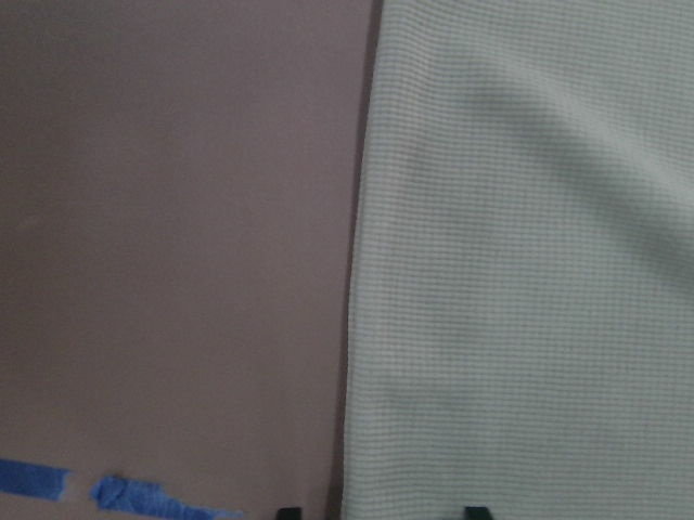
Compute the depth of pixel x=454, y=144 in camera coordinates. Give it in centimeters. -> 16.4 centimetres
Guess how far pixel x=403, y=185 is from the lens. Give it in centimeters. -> 16.2 centimetres
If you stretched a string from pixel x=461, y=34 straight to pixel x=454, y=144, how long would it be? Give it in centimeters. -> 3.6 centimetres
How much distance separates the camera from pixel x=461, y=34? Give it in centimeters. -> 16.5 centimetres
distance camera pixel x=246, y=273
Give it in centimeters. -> 15.8 centimetres
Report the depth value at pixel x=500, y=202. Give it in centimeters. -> 16.4 centimetres
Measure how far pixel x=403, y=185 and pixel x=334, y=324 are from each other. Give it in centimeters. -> 5.0 centimetres
